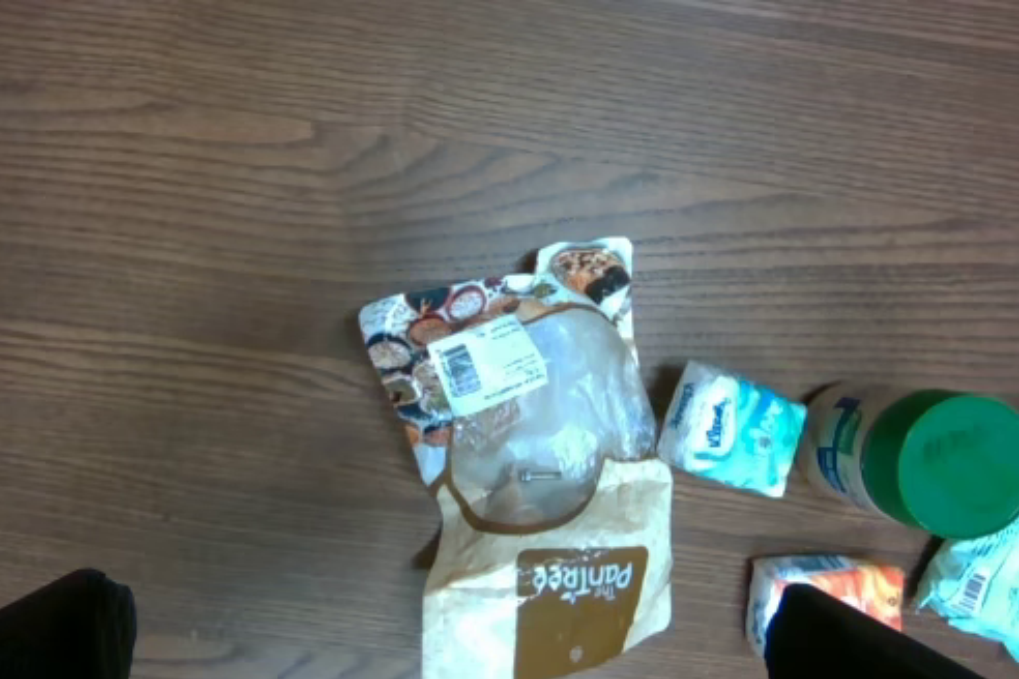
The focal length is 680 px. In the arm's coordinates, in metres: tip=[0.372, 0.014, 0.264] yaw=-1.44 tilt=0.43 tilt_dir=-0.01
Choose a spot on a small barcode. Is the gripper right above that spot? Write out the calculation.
Small barcode: pixel (464, 381)
Where the gripper would land: (412, 427)
Offset right in the picture ≈ 0.024 m
Offset up in the picture ≈ 0.023 m
Picture right, in the arm's axes = (cos(yaw), sin(yaw)) = (cos(-1.44), sin(-1.44)) = (0.130, -0.991)
Picture up, in the arm's axes = (-sin(yaw), cos(yaw)) = (0.991, 0.130)
Move = offset right · picture right + offset up · picture up = 0.024 · (0.130, -0.991) + 0.023 · (0.991, 0.130) = (0.026, -0.021) m
Goal = tip + move = (0.372, 0.014) + (0.026, -0.021) = (0.398, -0.007) m
Length of the move = √(0.026² + (-0.021)²) = 0.033 m
Lined up (within 0.02 m)? 0.033 ≥ 0.02, so no
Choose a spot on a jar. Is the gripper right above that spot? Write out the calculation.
Jar: pixel (924, 454)
Where the gripper would land: (412, 427)
Offset right in the picture ≈ 0.224 m
Offset up in the picture ≈ -0.005 m
Picture right, in the arm's axes = (cos(yaw), sin(yaw)) = (cos(-1.44), sin(-1.44)) = (0.130, -0.991)
Picture up, in the arm's axes = (-sin(yaw), cos(yaw)) = (0.991, 0.130)
Move = offset right · picture right + offset up · picture up = 0.224 · (0.130, -0.991) + (-0.005) · (0.991, 0.130) = (0.024, -0.223) m
Goal = tip + move = (0.372, 0.014) + (0.024, -0.223) = (0.396, -0.209) m
Length of the move = √(0.024² + (-0.223)²) = 0.224 m
Lined up (within 0.02 m)? 0.224 ≥ 0.02, so no
